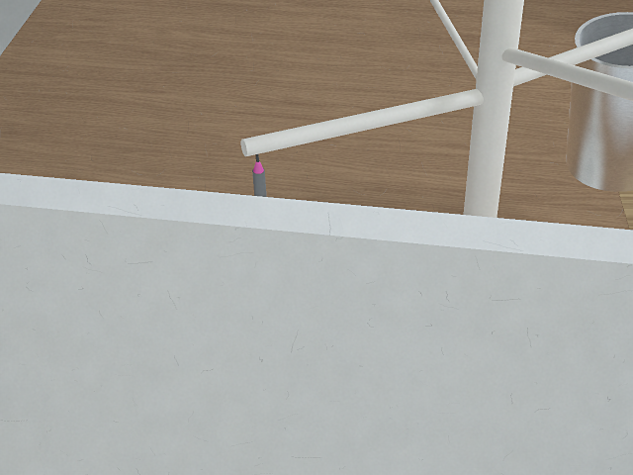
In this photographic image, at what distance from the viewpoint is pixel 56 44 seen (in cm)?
109.2

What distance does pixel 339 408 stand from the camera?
0.48 meters

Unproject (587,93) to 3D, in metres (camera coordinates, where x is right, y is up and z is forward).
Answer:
(0.190, 0.101, 0.717)

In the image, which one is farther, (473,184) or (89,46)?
(89,46)

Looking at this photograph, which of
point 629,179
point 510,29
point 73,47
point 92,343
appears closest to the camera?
point 92,343

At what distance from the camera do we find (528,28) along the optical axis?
3.589 ft

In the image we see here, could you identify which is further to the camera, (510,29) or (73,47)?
(73,47)

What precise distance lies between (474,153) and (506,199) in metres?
0.19

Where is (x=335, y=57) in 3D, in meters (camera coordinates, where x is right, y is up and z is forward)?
(0.020, 0.187, 1.059)

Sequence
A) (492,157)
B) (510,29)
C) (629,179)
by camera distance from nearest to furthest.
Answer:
1. (510,29)
2. (492,157)
3. (629,179)

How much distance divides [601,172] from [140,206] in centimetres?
43.3

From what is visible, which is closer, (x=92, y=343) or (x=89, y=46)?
(x=92, y=343)

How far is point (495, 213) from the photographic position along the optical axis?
0.73 metres

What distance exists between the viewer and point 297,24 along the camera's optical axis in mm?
1111

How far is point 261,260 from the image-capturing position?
1.389 ft

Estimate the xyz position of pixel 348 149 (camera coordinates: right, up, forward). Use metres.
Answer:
(0.030, 0.081, 0.941)

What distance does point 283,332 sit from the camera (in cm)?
45.1

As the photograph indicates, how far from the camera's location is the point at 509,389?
0.45m

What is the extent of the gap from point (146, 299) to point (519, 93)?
0.64 meters

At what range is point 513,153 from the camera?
0.93 metres

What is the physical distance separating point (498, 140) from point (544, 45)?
0.42 meters

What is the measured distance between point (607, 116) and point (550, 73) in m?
0.14

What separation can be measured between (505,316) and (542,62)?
9.19 inches
